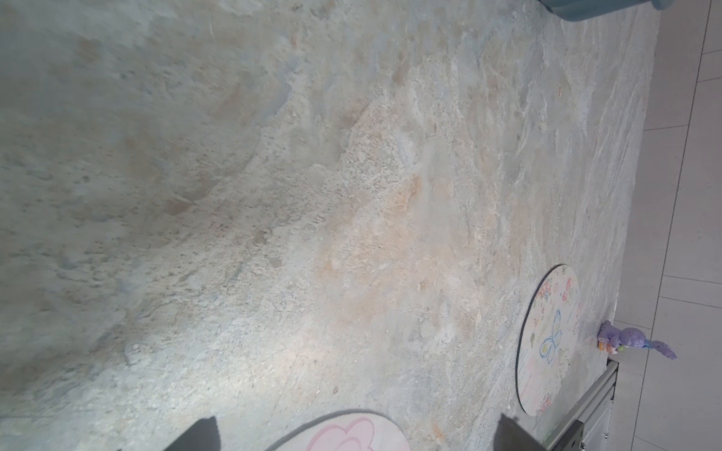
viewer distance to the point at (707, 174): 0.51 metres
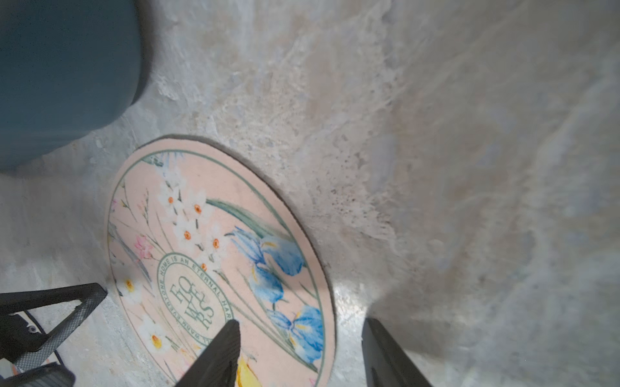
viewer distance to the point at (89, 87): 0.09 metres
